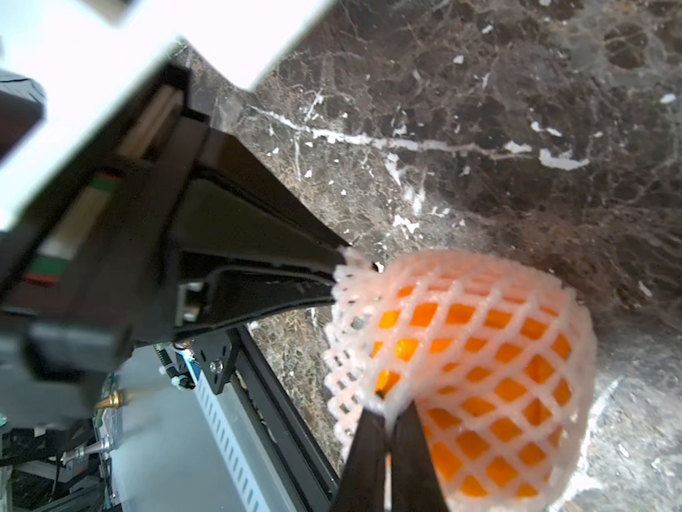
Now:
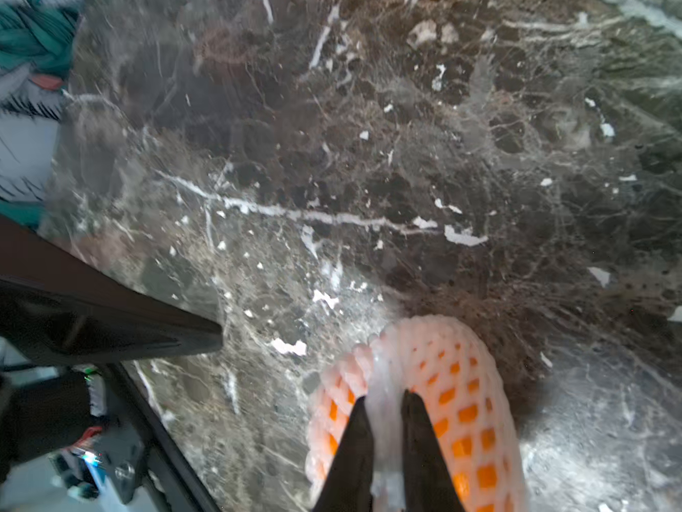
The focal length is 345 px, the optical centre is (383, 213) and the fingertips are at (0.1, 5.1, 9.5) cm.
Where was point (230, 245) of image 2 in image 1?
[316, 174]
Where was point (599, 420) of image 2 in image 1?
out of view
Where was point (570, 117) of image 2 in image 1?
out of view
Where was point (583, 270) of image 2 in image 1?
out of view
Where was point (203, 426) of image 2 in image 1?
[284, 335]
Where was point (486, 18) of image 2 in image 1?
out of view
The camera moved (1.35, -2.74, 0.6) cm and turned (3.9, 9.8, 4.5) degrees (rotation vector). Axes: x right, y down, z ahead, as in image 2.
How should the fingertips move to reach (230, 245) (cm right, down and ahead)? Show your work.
Match in image 1: (316, 174)
Lens distortion: small, but non-square pixels can throw off triangulation
Estimated depth ≈ 25.9 cm
Right of the camera = (x - centre x) * depth / focal length = (230 - 383) * 25.9 / 345 = -11.5 cm
Down from the camera = (y - centre y) * depth / focal length = (245 - 213) * 25.9 / 345 = 2.4 cm
Offset = (right, down, depth) - fingertips = (-11.5, 2.4, 25.9) - (0.1, 5.1, 9.5) = (-11.6, -2.7, 16.4) cm
Would closing now pinch that exact spot? no
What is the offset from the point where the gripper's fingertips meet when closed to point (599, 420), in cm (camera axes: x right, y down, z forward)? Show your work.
Match in image 1: out of view, so can't triangulate
Estimated depth ≈ 13.6 cm
Right of the camera ≈ 8.5 cm
Down from the camera ≈ 7.6 cm
Offset = (right, down, depth) - fingertips = (8.5, 7.6, 13.6) - (0.1, 5.1, 9.5) = (8.4, 2.5, 4.1) cm
Would closing now pinch that exact spot? no
